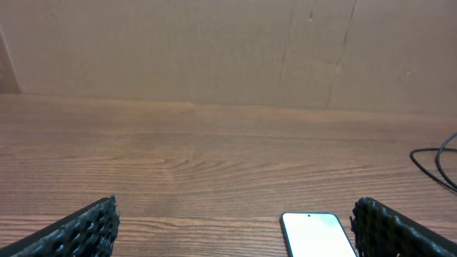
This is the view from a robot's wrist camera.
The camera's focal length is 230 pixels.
How do I reposition the tool tip sideways and up or down so it's aimed at the phone?
(A) right by 0.106 m / down by 0.168 m
(B) left by 0.106 m / up by 0.168 m
(C) left by 0.106 m / down by 0.168 m
(D) right by 0.106 m / up by 0.168 m
=> A
Distance from the jaw tips to the phone along the approach axis?
(A) 0.179 m
(B) 0.088 m
(C) 0.125 m
=> C
